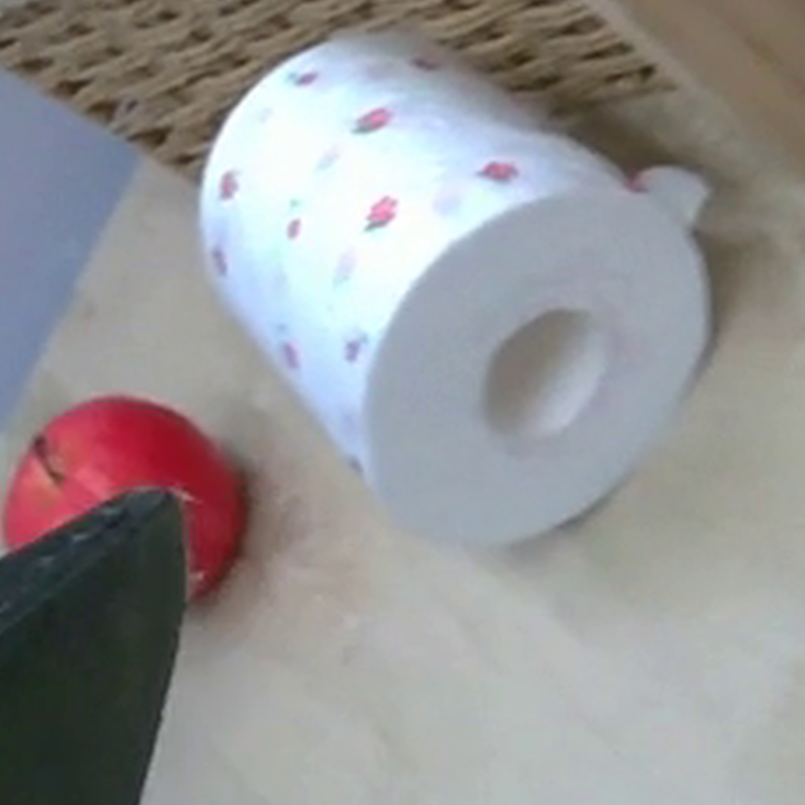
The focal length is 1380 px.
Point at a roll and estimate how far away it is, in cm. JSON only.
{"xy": [481, 299], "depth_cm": 34.1}
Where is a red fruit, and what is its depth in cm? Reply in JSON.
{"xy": [113, 446], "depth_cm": 46.6}
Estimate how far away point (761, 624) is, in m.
0.360
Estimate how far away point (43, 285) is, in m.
0.668
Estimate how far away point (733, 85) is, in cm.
36.5
